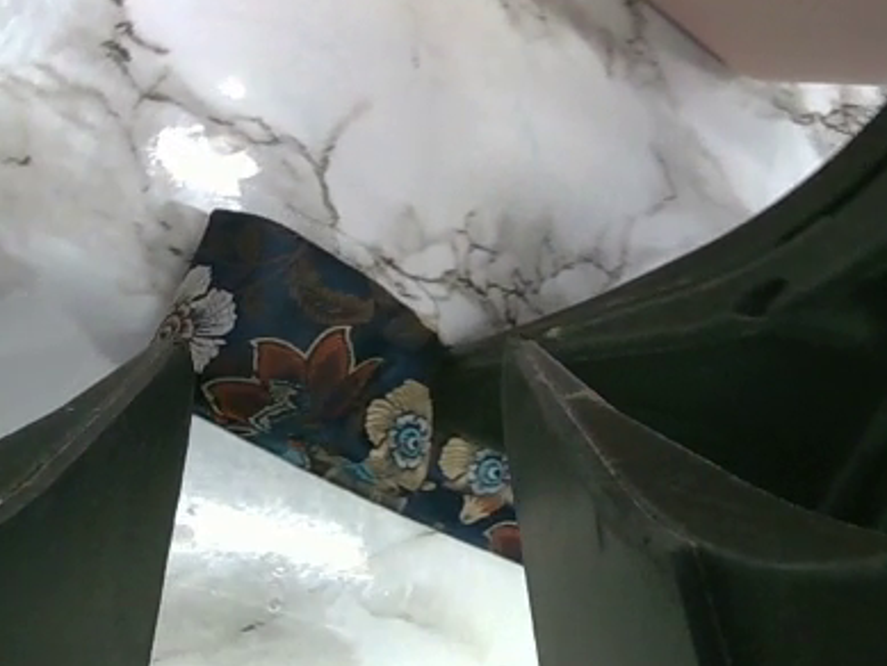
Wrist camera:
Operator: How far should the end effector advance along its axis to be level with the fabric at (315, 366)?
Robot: 16 millimeters
